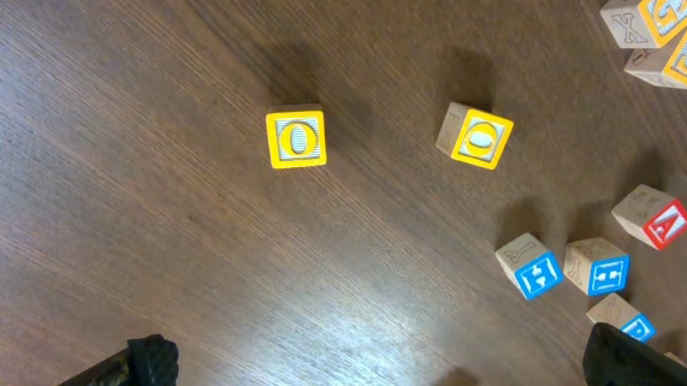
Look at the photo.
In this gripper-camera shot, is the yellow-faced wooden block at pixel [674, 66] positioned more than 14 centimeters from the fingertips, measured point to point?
Yes.
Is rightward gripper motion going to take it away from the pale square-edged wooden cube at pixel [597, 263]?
No.
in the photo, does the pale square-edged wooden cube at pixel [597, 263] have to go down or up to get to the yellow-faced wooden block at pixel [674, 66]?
Up.
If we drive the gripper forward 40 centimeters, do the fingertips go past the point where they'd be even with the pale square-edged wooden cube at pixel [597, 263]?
Yes.
